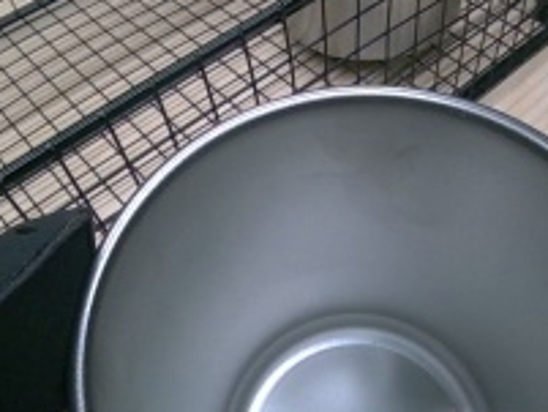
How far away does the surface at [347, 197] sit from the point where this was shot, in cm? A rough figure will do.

The depth is 11 cm.

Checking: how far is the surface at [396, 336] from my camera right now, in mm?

About 127 mm from the camera.

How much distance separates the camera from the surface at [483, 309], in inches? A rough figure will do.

Its depth is about 4 in.

